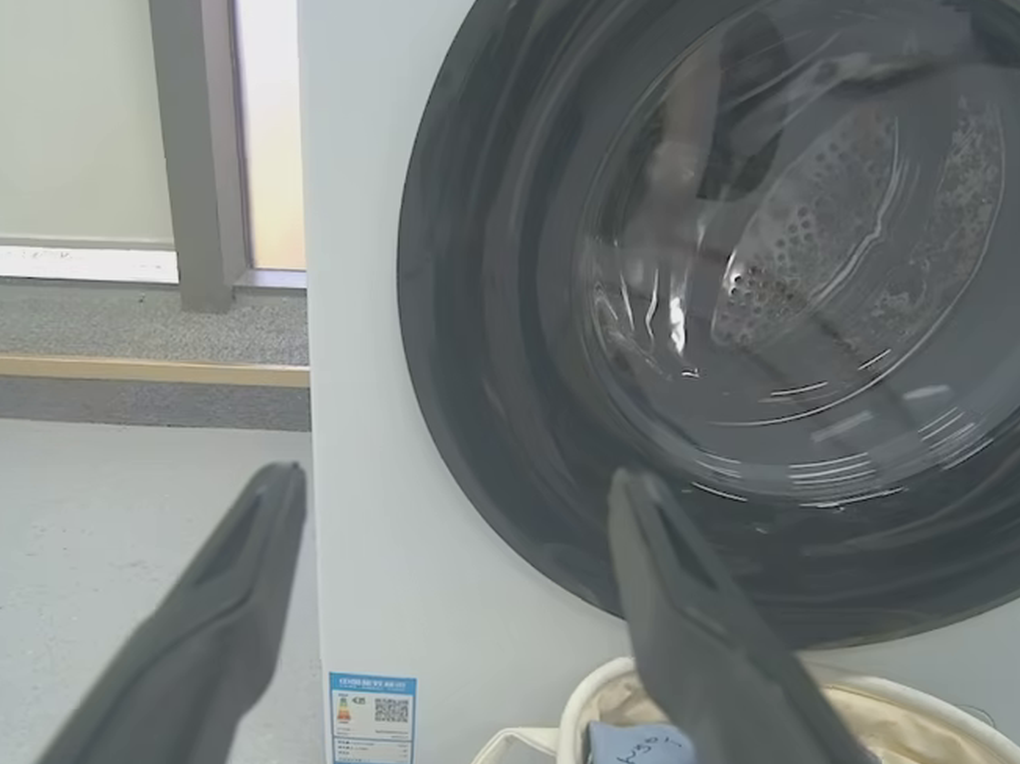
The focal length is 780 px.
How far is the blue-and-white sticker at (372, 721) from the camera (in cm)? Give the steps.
Real size ≈ 6.6 cm
Opposite edges: (331, 720), (414, 723)
Apparent size = √((414 − 331)² + (723 − 720)²) = 83 px
Distance = focal length × real size / apparent size = 780 × 6.6 / 83 = 62.0 cm
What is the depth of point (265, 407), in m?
1.231
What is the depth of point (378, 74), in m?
0.395
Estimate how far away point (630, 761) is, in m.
0.458
